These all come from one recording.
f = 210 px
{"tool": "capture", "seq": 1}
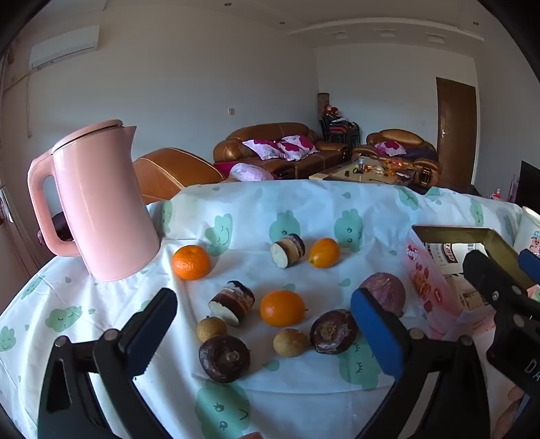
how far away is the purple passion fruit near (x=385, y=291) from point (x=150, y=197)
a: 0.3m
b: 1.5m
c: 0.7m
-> b: 1.5m
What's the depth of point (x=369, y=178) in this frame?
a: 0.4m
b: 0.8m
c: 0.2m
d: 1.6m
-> d: 1.6m
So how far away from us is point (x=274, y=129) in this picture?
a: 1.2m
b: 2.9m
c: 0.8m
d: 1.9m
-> b: 2.9m
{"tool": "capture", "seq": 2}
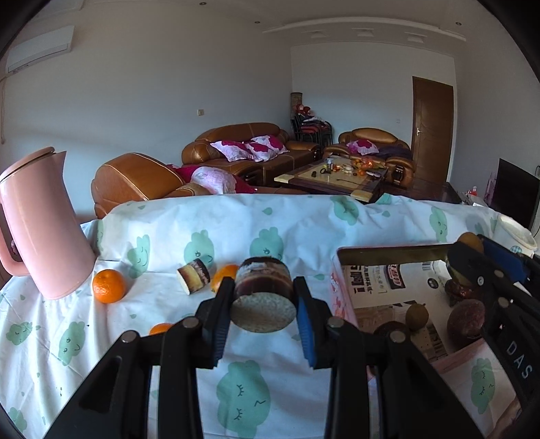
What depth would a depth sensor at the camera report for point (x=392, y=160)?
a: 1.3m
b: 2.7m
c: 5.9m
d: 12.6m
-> b: 2.7m
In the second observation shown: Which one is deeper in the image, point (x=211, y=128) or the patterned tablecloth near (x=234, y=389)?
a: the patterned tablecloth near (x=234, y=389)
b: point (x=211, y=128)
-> b: point (x=211, y=128)
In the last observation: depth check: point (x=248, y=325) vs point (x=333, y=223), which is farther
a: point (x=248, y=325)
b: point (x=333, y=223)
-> b: point (x=333, y=223)
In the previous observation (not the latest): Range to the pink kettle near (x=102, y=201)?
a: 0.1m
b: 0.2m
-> b: 0.2m
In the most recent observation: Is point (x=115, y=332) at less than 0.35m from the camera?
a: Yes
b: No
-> a: Yes
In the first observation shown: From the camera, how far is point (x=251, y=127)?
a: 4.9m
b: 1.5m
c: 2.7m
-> c: 2.7m
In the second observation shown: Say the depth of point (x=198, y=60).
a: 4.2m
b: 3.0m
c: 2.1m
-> c: 2.1m
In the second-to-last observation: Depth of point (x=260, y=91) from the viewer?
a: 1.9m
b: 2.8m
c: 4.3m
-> b: 2.8m
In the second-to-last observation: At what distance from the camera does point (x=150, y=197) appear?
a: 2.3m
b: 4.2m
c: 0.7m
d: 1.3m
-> d: 1.3m
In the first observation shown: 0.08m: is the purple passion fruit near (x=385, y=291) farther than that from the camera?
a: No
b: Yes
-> b: Yes
